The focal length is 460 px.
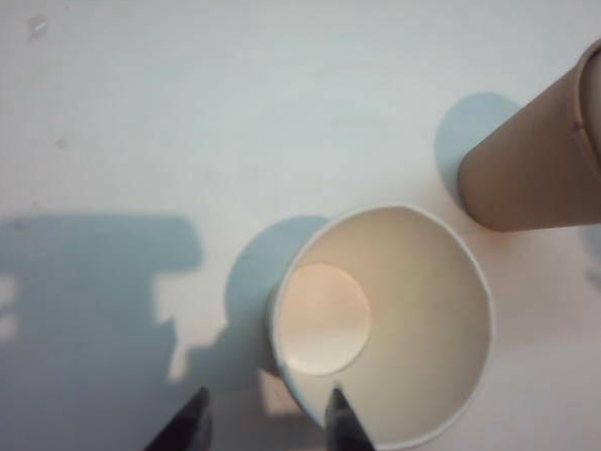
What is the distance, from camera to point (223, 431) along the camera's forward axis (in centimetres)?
20.6

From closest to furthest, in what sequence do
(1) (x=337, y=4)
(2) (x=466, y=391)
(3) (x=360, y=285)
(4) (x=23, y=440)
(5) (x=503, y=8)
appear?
(2) (x=466, y=391)
(4) (x=23, y=440)
(3) (x=360, y=285)
(1) (x=337, y=4)
(5) (x=503, y=8)

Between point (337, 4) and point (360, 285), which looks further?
point (337, 4)

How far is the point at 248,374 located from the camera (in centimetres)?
21.2

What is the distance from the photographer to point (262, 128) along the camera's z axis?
9.27 inches

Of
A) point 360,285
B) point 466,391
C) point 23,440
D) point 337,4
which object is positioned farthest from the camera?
point 337,4

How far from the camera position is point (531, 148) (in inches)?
7.57

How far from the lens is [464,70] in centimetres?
27.1

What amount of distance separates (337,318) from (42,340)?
12.9 centimetres

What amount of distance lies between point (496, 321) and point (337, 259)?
9.8 centimetres

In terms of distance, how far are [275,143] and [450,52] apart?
12.4cm

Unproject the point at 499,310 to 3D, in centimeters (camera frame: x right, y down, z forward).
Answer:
(10.8, 4.6, 24.8)

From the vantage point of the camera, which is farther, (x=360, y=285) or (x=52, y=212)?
(x=360, y=285)

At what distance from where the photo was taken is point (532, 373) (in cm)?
24.5

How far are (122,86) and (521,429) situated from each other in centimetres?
26.4

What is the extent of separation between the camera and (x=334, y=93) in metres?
0.249

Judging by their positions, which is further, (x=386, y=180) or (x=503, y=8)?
(x=503, y=8)

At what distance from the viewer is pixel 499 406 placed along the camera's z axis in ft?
0.779

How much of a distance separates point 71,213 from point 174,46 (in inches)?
3.78

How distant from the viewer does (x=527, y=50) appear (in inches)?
11.23

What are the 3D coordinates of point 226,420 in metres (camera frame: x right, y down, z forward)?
(-0.032, 0.086, 0.207)

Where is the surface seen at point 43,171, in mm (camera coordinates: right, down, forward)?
(-114, -24, 208)

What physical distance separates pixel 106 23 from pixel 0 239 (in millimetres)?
112
